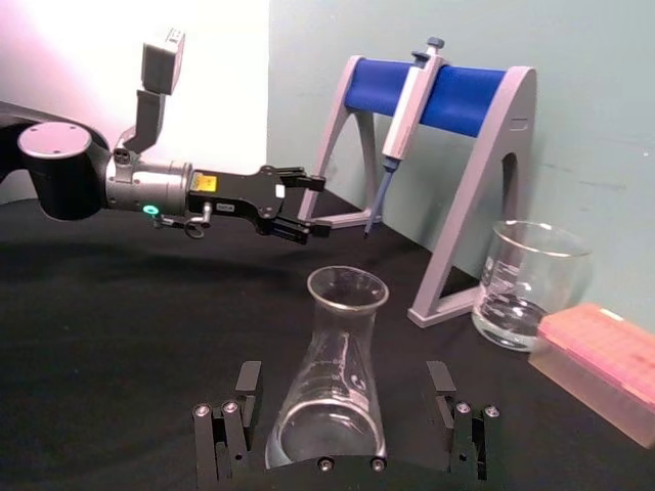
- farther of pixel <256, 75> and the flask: pixel <256, 75>
